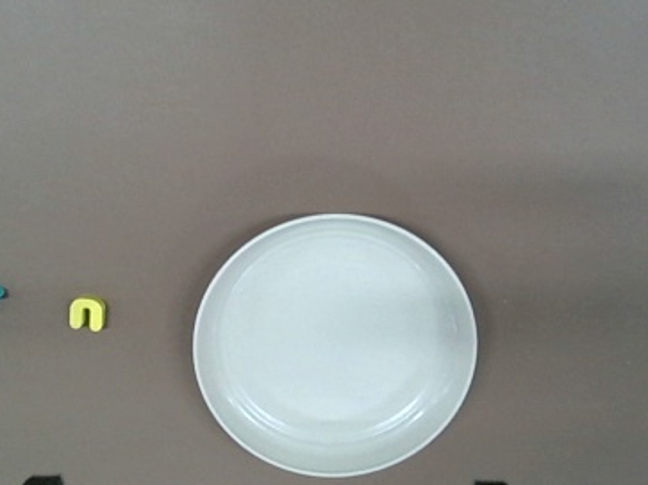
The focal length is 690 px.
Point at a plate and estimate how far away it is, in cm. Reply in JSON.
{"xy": [338, 345], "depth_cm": 50.2}
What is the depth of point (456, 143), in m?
0.47
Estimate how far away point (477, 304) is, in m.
0.50
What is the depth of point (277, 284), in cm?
48.9
